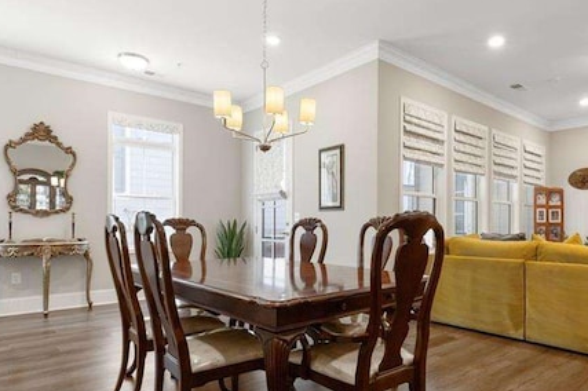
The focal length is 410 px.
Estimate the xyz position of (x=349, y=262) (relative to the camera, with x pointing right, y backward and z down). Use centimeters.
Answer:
(65, -465, 78)

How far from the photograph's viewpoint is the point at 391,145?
457 cm

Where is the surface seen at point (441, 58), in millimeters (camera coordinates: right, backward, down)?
(1771, -4840, -1620)

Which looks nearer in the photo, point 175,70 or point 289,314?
point 289,314

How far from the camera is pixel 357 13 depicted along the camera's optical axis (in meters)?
3.89

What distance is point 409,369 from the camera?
66.3 inches

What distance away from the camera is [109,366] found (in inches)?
118

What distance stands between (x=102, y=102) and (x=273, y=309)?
16.1ft

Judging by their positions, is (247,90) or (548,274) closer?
(548,274)

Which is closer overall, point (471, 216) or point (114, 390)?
point (114, 390)

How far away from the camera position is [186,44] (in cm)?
470

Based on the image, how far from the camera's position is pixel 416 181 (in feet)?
16.6

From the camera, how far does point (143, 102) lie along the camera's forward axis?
589cm

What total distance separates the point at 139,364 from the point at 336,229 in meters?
2.99

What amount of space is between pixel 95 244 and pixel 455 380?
460cm

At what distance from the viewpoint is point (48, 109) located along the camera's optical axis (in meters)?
5.23

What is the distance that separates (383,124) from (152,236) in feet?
10.6

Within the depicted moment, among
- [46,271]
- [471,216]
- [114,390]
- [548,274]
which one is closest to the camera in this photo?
[114,390]

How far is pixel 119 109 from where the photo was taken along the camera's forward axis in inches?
224

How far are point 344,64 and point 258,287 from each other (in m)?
3.62

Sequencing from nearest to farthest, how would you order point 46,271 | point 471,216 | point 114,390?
point 114,390 → point 46,271 → point 471,216

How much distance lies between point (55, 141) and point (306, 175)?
298cm

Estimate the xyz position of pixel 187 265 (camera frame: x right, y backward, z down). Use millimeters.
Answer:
(-747, -2997, 509)
